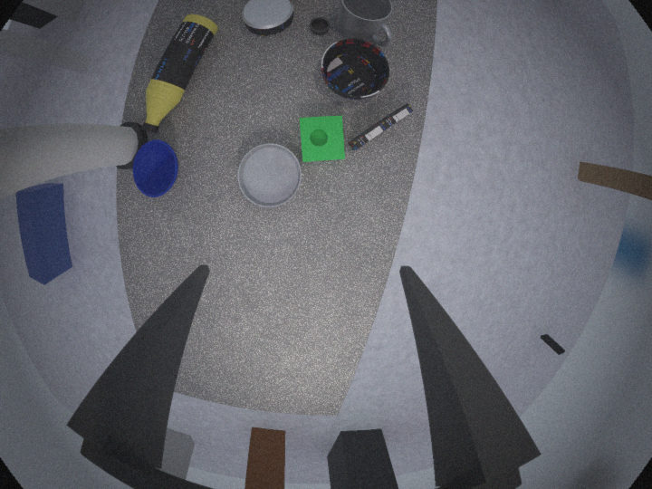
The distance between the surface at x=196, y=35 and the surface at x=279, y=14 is 5.2 inches.
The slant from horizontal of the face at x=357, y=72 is 0°.
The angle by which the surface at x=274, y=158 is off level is 0°.
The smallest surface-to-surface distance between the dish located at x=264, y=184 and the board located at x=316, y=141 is 0.2 inches.
